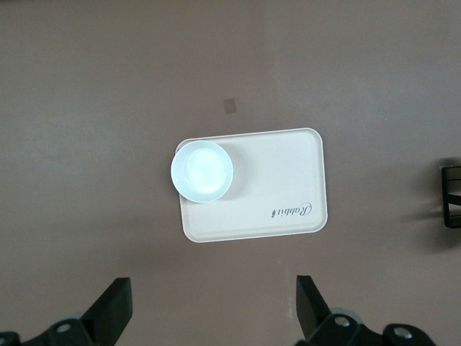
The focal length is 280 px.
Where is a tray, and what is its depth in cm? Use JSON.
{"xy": [273, 181], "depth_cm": 59.0}
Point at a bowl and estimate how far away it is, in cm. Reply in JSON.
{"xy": [202, 171], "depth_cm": 57.3}
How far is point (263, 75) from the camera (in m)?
0.575
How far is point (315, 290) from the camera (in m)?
0.131
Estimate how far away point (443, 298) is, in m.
0.604
